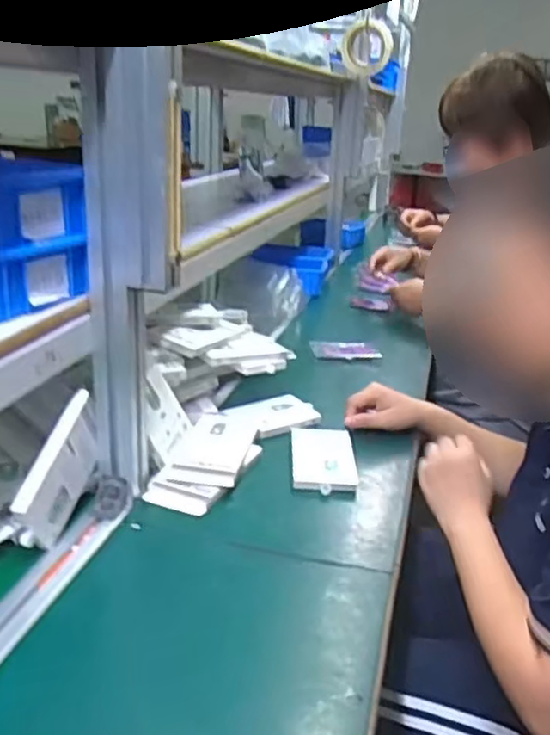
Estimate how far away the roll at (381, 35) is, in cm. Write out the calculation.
Endpoints: (367, 18), (367, 77)
Actual span ~ 14.3 cm
Apparent span = 77 - 18 = 59 px
Focal length ~ 680 px
Depth = focal length * actual span / apparent span = 680 * 14.3 / 59 = 164.8 cm
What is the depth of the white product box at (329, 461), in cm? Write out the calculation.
Endpoints: (291, 463), (356, 463)
Actual span ~ 8.3 cm
Apparent span = 356 - 291 = 65 px
Depth = focal length * actual span / apparent span = 680 * 8.3 / 65 = 86.8 cm
